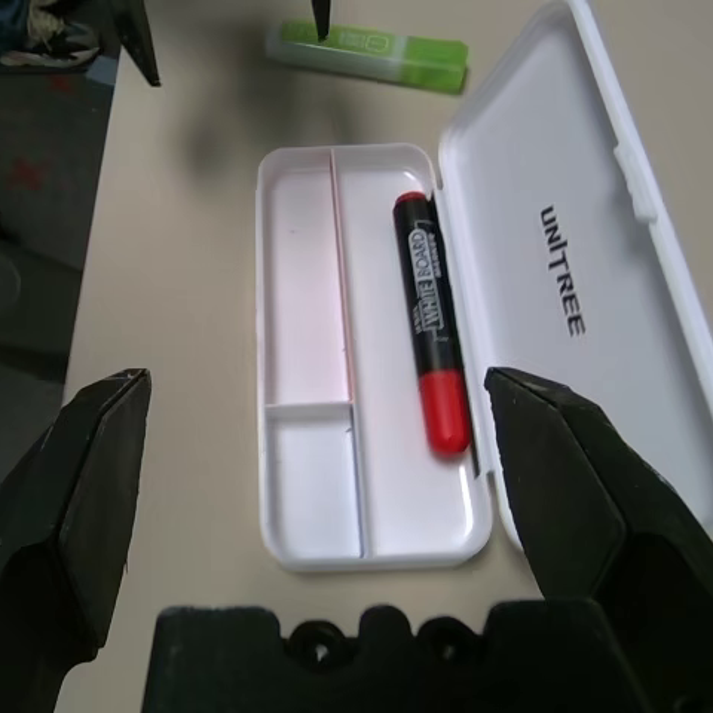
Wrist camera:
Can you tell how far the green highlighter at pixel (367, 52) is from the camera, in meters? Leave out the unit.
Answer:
0.32
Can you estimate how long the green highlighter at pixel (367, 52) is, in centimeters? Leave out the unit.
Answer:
11
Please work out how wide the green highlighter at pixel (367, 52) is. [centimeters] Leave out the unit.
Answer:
3
